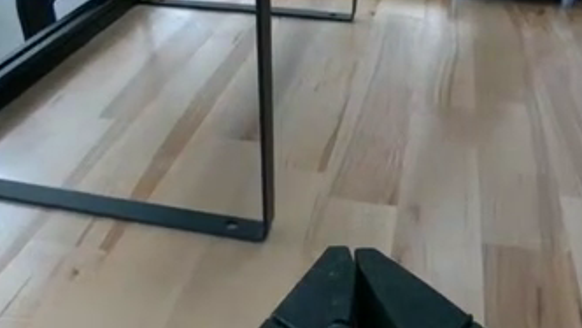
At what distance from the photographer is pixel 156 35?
51.1 cm

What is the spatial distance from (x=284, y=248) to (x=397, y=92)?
0.608 ft

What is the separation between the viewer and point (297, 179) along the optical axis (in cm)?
33.0

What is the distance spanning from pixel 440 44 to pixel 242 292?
1.053 feet

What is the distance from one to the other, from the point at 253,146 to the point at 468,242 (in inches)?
5.71

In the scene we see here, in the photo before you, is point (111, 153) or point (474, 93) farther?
point (474, 93)

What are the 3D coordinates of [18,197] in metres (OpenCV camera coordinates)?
(-0.151, 0.019, 0.317)

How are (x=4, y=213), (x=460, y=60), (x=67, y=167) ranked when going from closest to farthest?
(x=4, y=213) → (x=67, y=167) → (x=460, y=60)

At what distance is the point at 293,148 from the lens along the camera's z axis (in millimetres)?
357

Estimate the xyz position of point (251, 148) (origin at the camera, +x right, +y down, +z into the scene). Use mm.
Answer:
(-24, -9, 357)

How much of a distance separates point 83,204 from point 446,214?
197 millimetres

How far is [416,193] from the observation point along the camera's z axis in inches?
12.54

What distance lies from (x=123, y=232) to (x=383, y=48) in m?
0.284

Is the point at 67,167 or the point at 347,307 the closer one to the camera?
the point at 347,307

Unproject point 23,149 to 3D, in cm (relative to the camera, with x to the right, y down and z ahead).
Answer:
(-16.7, -0.8, 35.9)

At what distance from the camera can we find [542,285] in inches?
10.25

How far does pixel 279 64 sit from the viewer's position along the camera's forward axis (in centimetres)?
46.0

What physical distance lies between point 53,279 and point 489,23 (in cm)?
44.3

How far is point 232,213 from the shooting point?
12.05 inches

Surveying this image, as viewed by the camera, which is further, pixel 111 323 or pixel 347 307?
pixel 111 323

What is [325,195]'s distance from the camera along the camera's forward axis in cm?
31.7

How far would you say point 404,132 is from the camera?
37.3 cm

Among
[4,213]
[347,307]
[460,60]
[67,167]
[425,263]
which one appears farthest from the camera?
[460,60]
